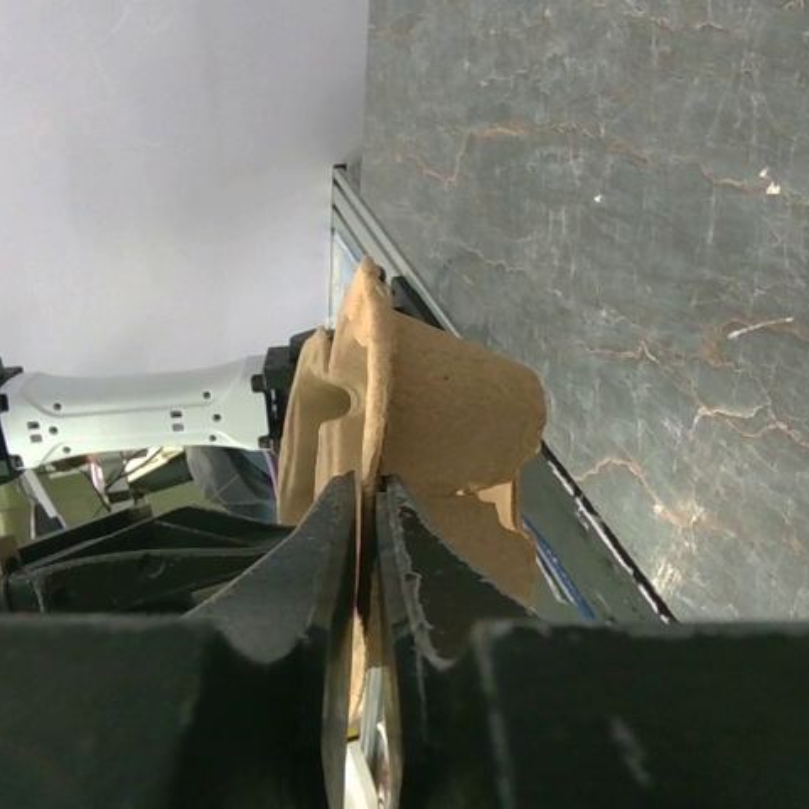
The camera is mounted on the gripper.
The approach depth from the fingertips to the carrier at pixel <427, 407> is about 2.0cm.
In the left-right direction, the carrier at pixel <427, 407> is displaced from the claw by 1.4cm to the right.
